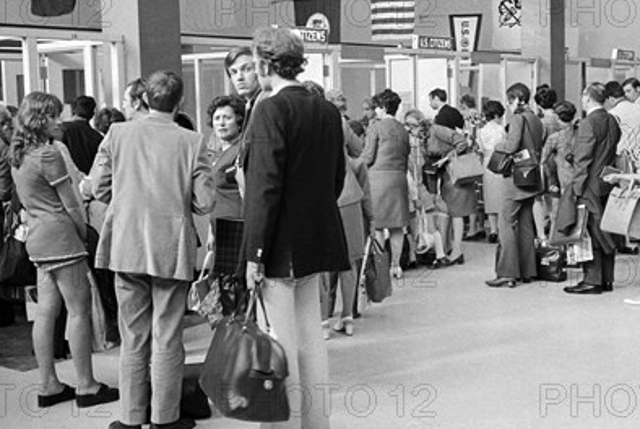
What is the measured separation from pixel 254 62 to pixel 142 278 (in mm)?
1046

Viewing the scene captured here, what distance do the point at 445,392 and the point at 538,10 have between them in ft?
25.8

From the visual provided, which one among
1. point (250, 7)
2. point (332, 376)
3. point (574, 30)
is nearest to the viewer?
point (332, 376)

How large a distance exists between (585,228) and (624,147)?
0.67 m

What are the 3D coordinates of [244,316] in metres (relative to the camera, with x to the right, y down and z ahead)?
(-0.29, 0.40, 3.88)

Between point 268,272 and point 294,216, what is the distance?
0.24m

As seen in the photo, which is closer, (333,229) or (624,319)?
(333,229)

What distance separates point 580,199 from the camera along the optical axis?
7.17 metres

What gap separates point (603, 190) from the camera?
709 cm

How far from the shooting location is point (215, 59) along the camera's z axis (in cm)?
967

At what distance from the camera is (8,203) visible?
571cm

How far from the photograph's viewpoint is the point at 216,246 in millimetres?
4672

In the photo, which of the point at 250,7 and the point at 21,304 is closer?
the point at 21,304

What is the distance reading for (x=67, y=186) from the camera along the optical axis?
4667 mm

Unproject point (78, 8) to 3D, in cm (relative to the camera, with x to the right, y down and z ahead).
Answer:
(-312, -266, 1283)

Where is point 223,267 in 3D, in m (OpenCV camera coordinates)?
(-0.45, 0.24, 4.57)

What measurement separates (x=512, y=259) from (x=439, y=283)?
0.64m

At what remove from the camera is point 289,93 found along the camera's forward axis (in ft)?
12.5

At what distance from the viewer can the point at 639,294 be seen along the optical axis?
726 centimetres

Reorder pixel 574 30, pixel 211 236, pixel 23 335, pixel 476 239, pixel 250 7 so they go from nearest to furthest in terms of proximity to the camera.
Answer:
pixel 211 236 < pixel 23 335 < pixel 476 239 < pixel 250 7 < pixel 574 30

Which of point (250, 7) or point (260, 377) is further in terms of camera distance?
point (250, 7)

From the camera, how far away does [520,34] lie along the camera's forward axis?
1256 centimetres

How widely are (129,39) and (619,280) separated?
170 inches
